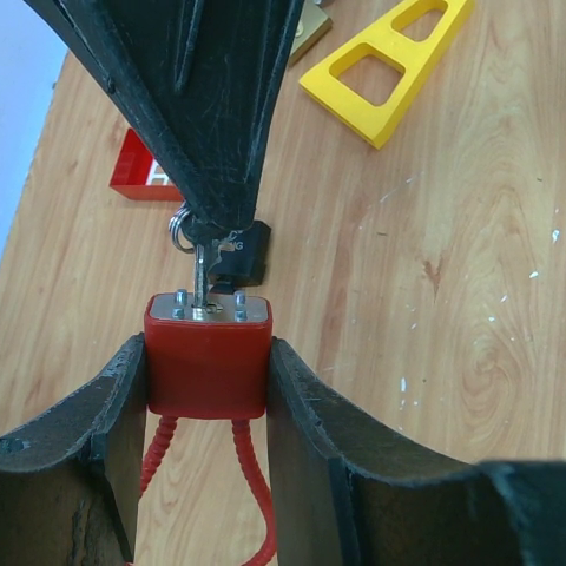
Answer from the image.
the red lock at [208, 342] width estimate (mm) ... 31
